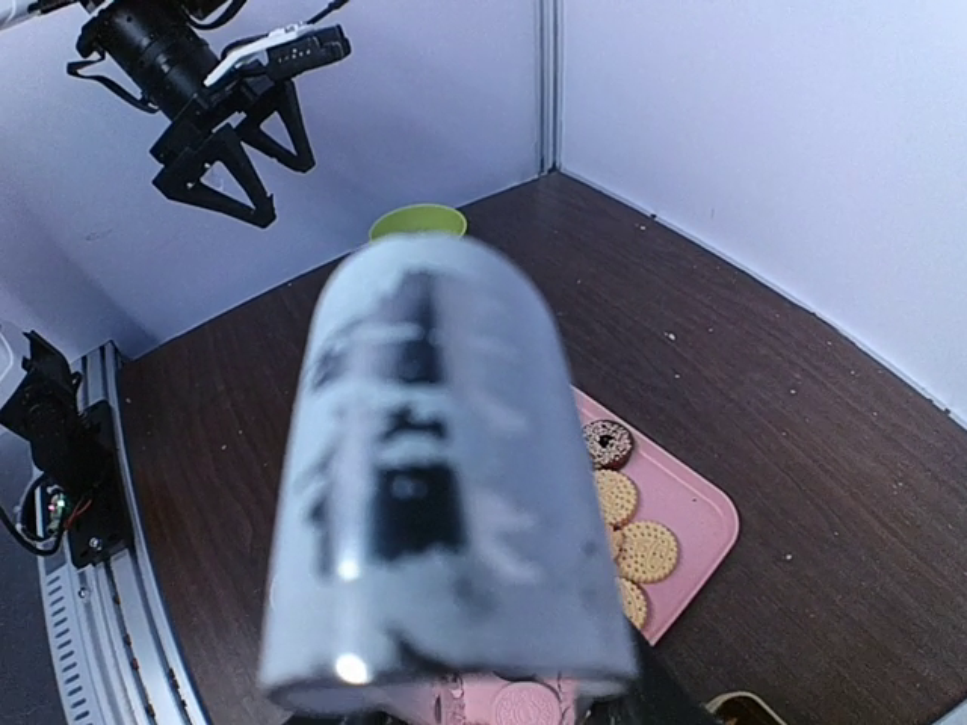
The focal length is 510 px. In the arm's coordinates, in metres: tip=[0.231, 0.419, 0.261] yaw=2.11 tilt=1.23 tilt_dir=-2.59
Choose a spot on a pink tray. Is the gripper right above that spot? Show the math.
Pink tray: at (680, 499)
Going straight down, the gripper lands: below the image
Offset right in the image ≈ 0.135 m
Offset up in the image ≈ 0.166 m
Image right, in the arm's axes = (cos(yaw), sin(yaw)) = (cos(2.11), sin(2.11)) = (-0.513, 0.858)
Image up, in the arm's axes = (-sin(yaw), cos(yaw)) = (-0.858, -0.513)
Move = offset right * image right + offset up * image up = 0.135 * (-0.513, 0.858) + 0.166 * (-0.858, -0.513) = (-0.212, 0.031) m
Goal = tip + move = (0.231, 0.419) + (-0.212, 0.031) = (0.019, 0.450) m
Distance to move = sqrt((-0.212)^2 + 0.031^2) = 0.214 m
Lined up (within 0.02 m)? 0.214 >= 0.02, so no
